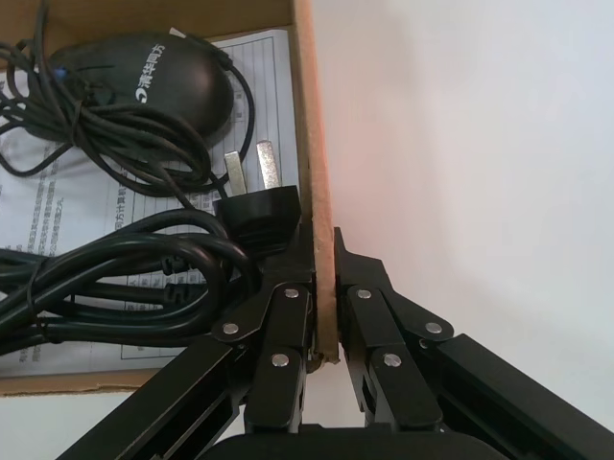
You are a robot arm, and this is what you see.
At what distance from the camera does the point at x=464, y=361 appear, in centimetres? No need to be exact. Roughly 9 cm.
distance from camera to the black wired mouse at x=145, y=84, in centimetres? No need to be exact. Roughly 21 cm.
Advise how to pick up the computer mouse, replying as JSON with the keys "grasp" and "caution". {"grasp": "Close the fingers gently around the sides of the rounded body", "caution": "Lift slowly so its cord does not snag on the other items"}
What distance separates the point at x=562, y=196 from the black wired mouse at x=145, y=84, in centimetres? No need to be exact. Roughly 21 cm.
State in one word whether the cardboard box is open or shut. Open
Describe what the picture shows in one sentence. A black two-fingered gripper is positioned around the edge of a cardboard box holding a black wired mouse, a bundled power cable and a printed sheet, against a pale surface.
